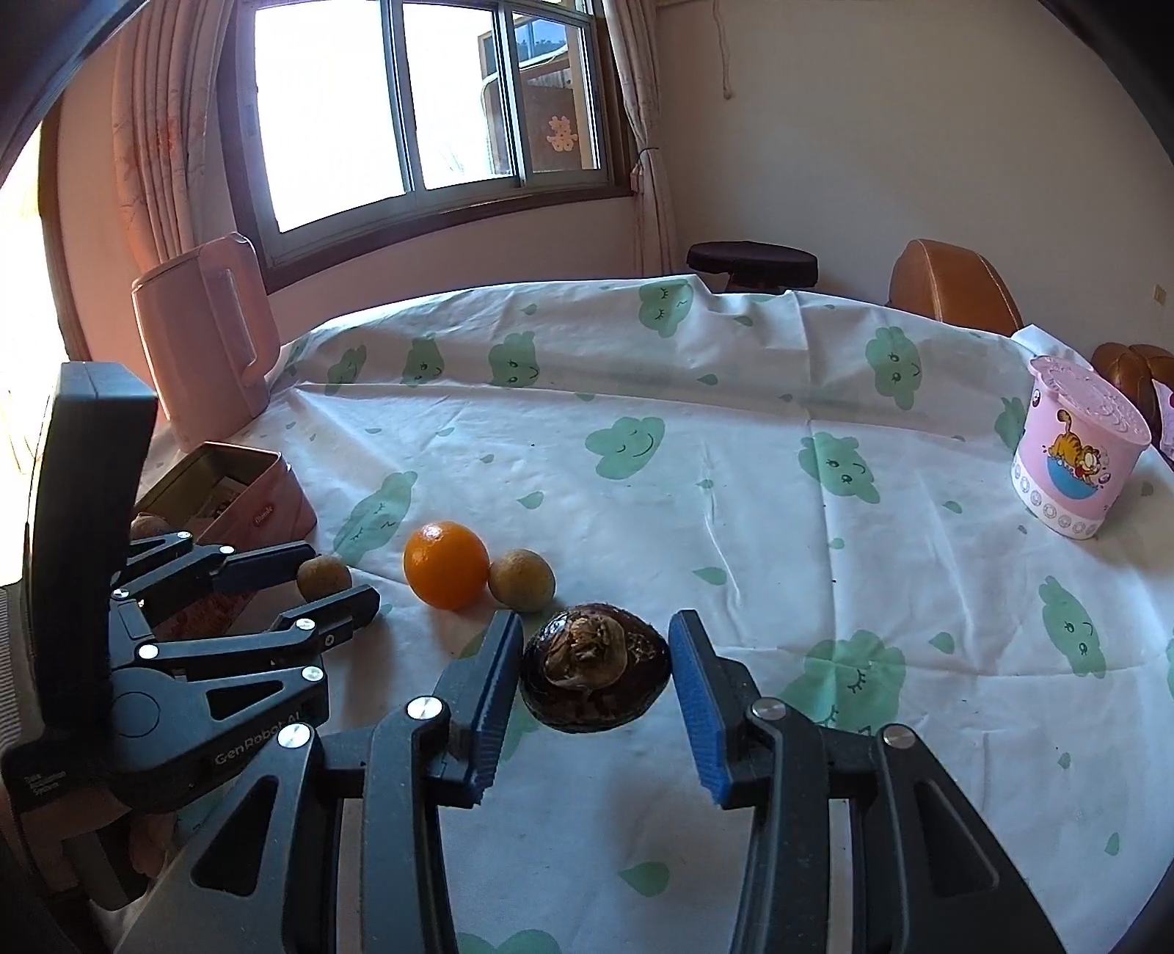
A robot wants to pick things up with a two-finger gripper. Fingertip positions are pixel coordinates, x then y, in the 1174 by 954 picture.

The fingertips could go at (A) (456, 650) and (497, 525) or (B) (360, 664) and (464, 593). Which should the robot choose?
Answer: A

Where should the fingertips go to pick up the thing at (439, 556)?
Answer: [[469, 630], [491, 537]]

